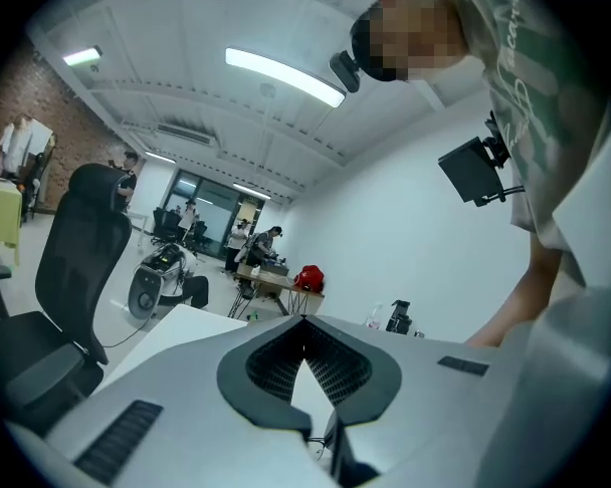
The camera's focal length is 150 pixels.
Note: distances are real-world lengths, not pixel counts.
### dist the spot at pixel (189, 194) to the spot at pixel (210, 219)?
Approximately 1.012 metres.

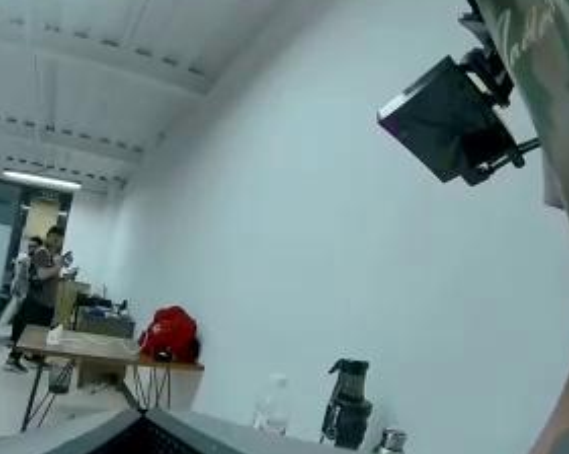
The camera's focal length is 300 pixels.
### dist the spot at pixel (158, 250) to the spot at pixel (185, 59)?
Approximately 1.599 metres.

